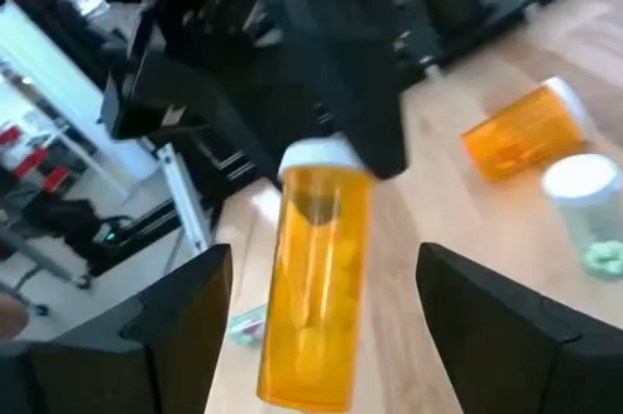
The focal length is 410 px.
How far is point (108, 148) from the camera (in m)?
4.090
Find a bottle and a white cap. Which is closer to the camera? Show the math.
Bottle: pixel (315, 295), depth ≈ 9.4 cm
White cap: pixel (581, 181), depth ≈ 17.2 cm
Depths: 9.4 < 17.2
Closer to the camera: bottle
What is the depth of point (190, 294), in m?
0.076
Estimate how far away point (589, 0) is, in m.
0.371
